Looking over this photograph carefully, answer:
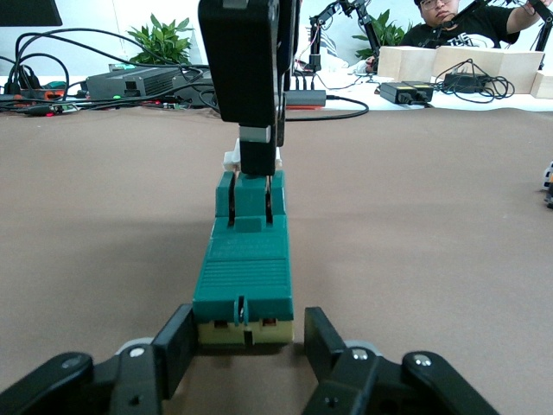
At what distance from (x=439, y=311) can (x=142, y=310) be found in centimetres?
15.3

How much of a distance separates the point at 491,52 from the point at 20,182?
0.96m

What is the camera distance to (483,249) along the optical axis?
8.57 inches

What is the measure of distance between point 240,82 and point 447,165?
28.2cm

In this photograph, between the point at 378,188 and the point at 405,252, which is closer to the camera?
the point at 405,252

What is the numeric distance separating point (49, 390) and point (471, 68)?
1.04 m

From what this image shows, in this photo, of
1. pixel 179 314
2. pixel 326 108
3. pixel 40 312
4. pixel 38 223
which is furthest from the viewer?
pixel 326 108

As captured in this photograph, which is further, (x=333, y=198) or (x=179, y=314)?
(x=333, y=198)

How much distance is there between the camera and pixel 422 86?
0.71m

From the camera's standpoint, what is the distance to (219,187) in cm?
19.7

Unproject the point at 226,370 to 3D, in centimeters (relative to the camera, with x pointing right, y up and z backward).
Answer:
(-2.2, -6.8, -14.2)

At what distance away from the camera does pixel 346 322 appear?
0.17 metres

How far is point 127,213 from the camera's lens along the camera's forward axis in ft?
0.88

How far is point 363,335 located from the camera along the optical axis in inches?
6.20

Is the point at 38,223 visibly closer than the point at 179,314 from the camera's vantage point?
No

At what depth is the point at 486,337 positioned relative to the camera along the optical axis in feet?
0.51

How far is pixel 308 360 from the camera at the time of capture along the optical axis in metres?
0.14

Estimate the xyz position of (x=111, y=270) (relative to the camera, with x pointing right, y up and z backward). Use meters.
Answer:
(-0.102, -0.036, -0.204)

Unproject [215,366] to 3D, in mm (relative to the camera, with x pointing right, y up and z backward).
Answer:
(-27, -67, -144)

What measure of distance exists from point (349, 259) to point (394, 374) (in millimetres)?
115

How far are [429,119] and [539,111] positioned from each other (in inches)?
8.48

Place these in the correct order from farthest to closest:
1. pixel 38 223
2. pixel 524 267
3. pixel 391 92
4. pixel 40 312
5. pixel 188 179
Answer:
pixel 391 92
pixel 188 179
pixel 38 223
pixel 524 267
pixel 40 312

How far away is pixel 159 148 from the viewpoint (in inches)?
16.43
